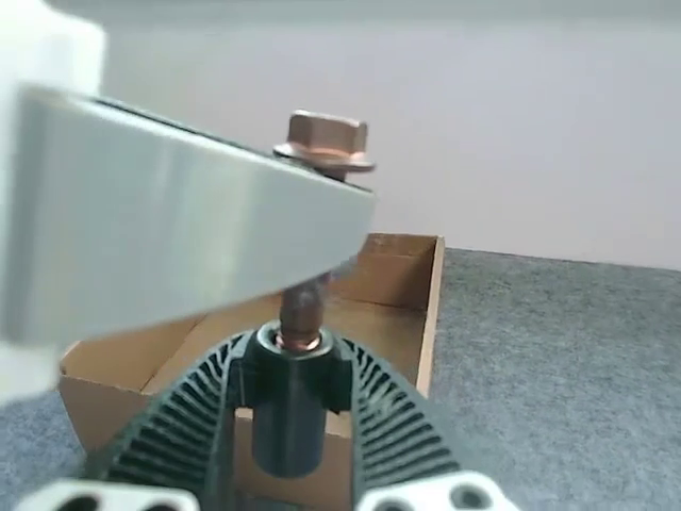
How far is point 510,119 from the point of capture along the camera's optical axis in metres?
0.406

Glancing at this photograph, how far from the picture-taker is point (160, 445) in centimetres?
8.4

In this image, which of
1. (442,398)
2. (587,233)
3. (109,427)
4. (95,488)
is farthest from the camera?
(587,233)

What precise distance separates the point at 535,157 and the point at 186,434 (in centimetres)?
39.8

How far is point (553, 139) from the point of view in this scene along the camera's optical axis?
40.4 centimetres

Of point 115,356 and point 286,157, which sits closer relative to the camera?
point 286,157

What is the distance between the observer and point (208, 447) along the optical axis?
8.6cm

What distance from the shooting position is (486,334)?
1.187ft

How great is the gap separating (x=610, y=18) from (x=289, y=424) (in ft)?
1.232

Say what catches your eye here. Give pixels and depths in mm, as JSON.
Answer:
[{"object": "sleeve", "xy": [285, 425], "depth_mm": 113}]

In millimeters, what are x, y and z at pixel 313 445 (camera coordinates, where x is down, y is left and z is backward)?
(47, 9, -118)

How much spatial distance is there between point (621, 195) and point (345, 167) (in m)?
0.402

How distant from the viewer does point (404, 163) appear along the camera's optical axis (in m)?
0.452

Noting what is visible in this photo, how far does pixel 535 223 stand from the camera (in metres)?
0.445

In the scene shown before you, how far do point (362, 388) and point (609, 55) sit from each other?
368 millimetres

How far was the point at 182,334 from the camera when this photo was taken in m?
0.343

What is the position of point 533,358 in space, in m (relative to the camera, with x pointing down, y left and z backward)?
(0.072, -0.130, -0.339)

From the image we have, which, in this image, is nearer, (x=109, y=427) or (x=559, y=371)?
(x=109, y=427)
